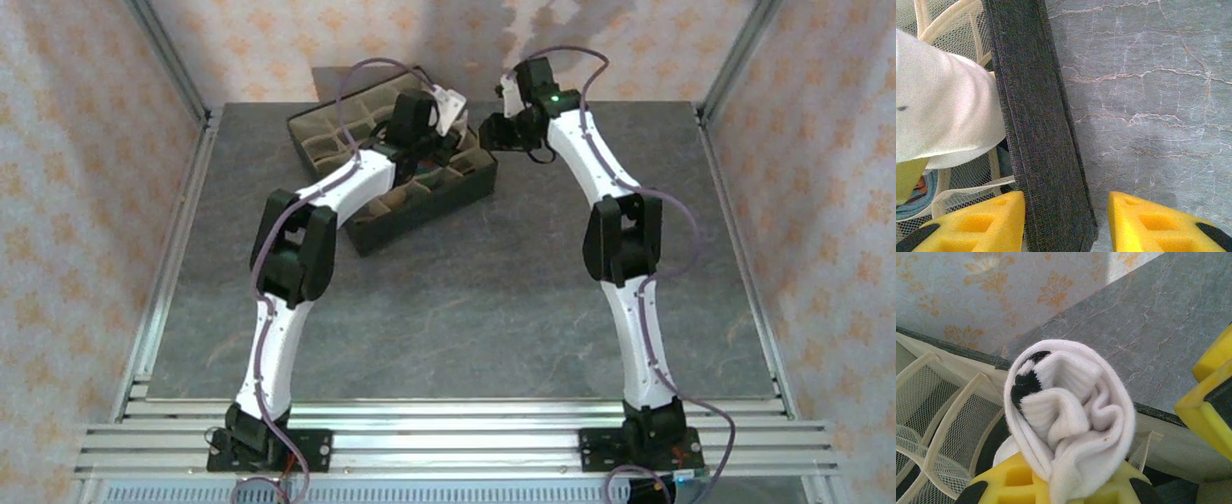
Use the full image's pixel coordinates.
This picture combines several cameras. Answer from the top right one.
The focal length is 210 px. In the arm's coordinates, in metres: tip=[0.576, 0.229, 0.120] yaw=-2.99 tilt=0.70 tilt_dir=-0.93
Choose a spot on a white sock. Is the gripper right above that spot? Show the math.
White sock: at (943, 110)
Spot straight below the gripper: (1105, 179)
Offset right in the image: about -0.045 m
Offset up in the image: about 0.040 m
Image right, in the arm's axes = (cos(yaw), sin(yaw)) = (cos(-2.99), sin(-2.99)) = (-0.989, -0.151)
Image up, in the arm's axes = (-sin(yaw), cos(yaw)) = (0.151, -0.989)
Move = offset right * image right + offset up * image up = -0.045 * (-0.989, -0.151) + 0.040 * (0.151, -0.989) = (0.051, -0.033) m
New position = tip + move = (0.576, 0.229) + (0.051, -0.033) = (0.627, 0.196) m
Distance to move = sqrt(0.051^2 + (-0.033)^2) = 0.061 m
Lined up (within 0.02 m)? 0.061 >= 0.02, so no
